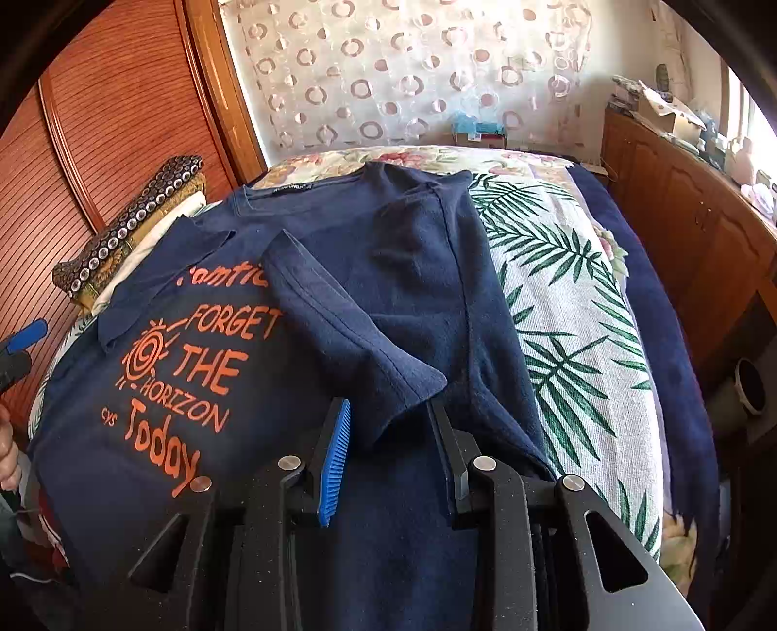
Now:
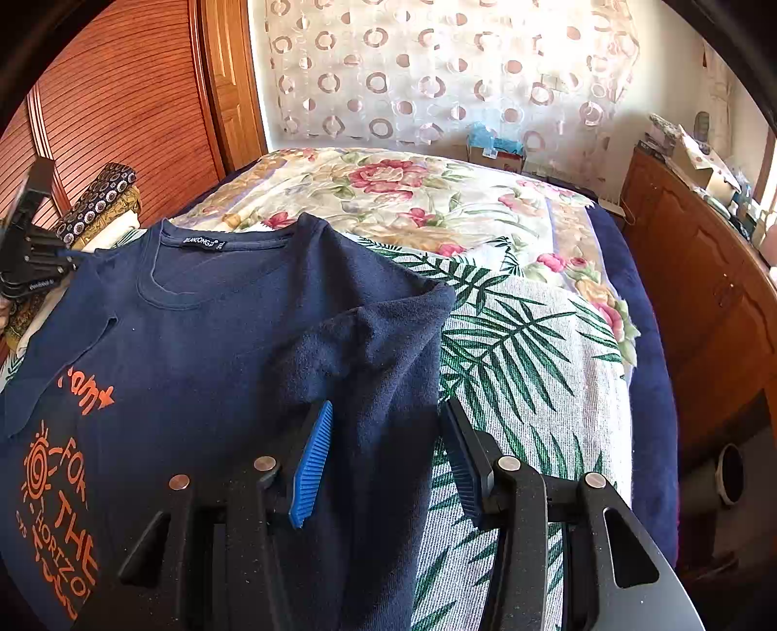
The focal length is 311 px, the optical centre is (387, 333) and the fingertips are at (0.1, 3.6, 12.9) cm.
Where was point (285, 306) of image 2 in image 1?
[376, 198]
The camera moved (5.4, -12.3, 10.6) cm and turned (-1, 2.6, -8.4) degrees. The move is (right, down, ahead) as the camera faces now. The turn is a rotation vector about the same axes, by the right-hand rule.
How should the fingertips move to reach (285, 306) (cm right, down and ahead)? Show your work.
Match in image 1: (376, 198)
Lens distortion: too large to triangulate
Estimated depth ≈ 17.0 cm
Right of the camera ≈ -5.8 cm
Down from the camera ≈ -1.6 cm
From the fingertips = (right, down, depth) − fingertips = (-5.8, -1.6, 17.0) − (0.1, 3.6, 12.9) = (-5.9, -5.2, 4.1) cm
If I closed now, would that point be between the fingertips? no
